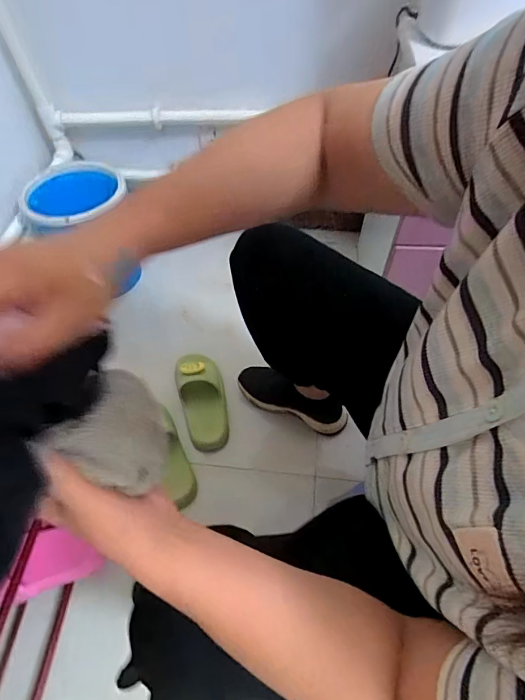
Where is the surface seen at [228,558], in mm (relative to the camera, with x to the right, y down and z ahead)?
(-24, 147, 286)

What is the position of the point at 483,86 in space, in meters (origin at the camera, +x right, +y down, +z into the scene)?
(0.118, -0.140, 0.237)

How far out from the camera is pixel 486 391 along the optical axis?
24.0cm

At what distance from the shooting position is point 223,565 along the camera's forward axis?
27.9 cm

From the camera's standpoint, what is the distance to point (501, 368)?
9.18 inches

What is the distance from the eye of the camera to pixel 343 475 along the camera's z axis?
0.82 m

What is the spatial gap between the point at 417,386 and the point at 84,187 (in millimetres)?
1021

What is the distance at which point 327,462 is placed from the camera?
2.755 feet

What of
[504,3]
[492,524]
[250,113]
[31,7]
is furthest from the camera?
[250,113]

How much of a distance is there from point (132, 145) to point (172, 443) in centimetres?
82.5

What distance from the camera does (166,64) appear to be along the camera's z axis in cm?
97.2

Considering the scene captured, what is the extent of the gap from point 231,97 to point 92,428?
103.6 centimetres

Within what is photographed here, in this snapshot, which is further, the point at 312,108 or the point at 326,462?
the point at 326,462

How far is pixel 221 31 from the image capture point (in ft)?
2.93

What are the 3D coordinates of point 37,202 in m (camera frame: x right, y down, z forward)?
(-0.518, -0.333, 0.974)

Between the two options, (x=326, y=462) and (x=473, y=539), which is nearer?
(x=473, y=539)

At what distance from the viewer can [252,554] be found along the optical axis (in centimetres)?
30.0

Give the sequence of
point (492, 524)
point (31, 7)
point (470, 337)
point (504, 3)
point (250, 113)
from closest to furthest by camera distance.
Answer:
point (492, 524) < point (470, 337) < point (504, 3) < point (31, 7) < point (250, 113)

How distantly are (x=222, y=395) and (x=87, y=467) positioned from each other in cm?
65.8

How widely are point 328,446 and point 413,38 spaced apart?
0.75 m

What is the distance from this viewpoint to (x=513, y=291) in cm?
22.7

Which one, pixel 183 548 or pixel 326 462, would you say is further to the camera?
pixel 326 462
